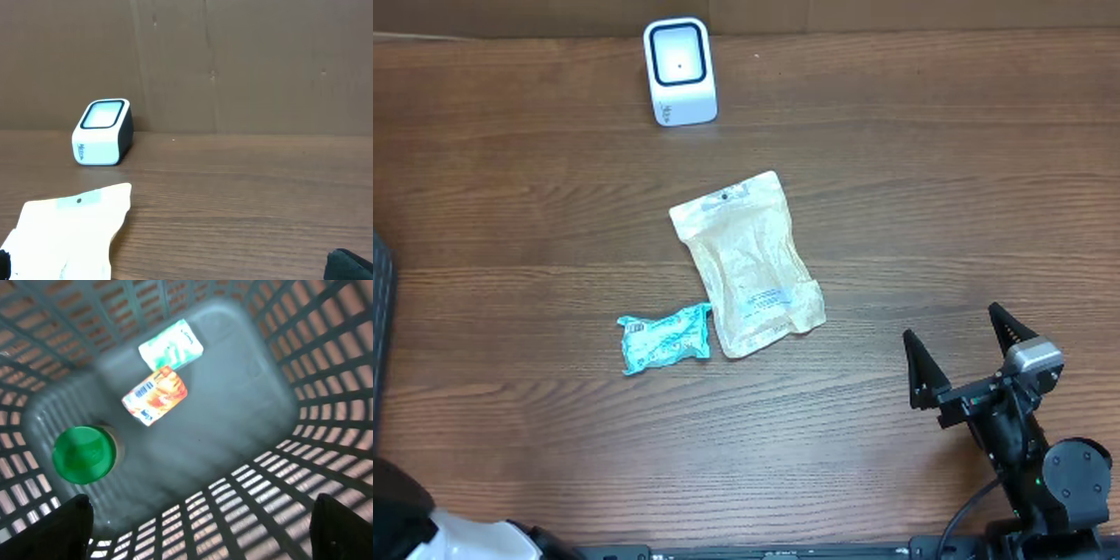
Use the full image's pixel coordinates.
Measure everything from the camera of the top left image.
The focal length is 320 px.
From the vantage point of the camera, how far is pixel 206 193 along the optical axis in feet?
1.506

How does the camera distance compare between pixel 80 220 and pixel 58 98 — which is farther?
pixel 58 98

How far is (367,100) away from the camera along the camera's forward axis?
0.549 metres

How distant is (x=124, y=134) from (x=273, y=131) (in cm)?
28.3

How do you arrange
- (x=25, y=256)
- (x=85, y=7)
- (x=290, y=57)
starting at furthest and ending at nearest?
(x=85, y=7)
(x=290, y=57)
(x=25, y=256)

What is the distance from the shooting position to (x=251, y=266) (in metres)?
0.329

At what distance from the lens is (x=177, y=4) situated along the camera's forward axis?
58.0 cm

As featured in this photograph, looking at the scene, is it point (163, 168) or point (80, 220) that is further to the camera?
point (163, 168)

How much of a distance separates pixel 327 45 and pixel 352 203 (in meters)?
0.267

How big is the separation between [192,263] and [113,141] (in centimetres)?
27.9

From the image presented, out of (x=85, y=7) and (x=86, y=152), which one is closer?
(x=86, y=152)

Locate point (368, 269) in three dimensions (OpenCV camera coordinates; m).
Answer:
(0.044, 0.031, 0.078)

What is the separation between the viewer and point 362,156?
1.663 ft

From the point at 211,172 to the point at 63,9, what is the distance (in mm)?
463

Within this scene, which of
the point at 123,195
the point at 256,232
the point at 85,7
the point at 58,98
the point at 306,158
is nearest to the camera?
the point at 256,232

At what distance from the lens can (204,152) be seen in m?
0.581

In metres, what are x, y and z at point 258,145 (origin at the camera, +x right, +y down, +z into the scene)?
(0.129, 0.011, 0.582)

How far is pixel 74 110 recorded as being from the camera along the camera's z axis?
76.0cm

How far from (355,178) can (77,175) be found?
17.21 inches

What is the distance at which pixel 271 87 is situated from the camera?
1.934ft

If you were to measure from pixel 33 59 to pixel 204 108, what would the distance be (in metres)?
0.427

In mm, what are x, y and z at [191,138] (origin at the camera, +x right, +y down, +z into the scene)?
(9, -2, 644)

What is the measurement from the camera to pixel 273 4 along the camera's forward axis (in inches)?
21.00
